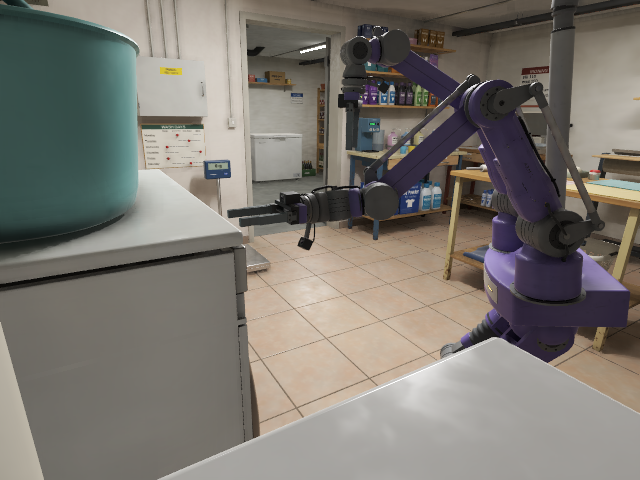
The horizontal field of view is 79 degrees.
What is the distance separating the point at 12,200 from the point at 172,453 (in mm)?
366

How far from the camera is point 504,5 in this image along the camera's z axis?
3.55 metres

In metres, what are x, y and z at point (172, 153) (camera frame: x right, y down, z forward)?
(-1.241, -0.728, 3.248)

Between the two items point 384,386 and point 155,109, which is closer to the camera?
point 384,386

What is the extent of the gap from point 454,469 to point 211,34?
3.61 metres

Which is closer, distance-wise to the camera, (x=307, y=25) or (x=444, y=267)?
(x=444, y=267)

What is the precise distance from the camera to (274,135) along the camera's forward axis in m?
6.89

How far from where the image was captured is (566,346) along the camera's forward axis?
3.499ft

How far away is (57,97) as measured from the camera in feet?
1.25

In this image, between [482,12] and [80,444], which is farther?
[482,12]

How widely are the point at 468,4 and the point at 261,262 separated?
3003mm

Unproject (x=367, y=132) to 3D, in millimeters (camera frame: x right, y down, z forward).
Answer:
(487, -1101, 3956)

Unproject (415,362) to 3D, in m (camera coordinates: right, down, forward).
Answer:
(0.507, 0.650, 2.050)

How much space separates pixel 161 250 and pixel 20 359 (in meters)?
0.17

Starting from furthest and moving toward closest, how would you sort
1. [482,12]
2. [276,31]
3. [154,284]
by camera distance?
[276,31]
[482,12]
[154,284]

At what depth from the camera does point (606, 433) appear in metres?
0.18

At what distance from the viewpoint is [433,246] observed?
3846 mm

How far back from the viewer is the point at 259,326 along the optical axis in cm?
236.6

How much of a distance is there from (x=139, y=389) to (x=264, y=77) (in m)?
7.54

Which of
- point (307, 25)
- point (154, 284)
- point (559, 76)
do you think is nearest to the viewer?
point (154, 284)

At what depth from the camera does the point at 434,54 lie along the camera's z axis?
439.5 centimetres

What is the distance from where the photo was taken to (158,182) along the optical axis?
0.78 metres

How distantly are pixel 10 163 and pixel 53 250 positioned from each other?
92 millimetres
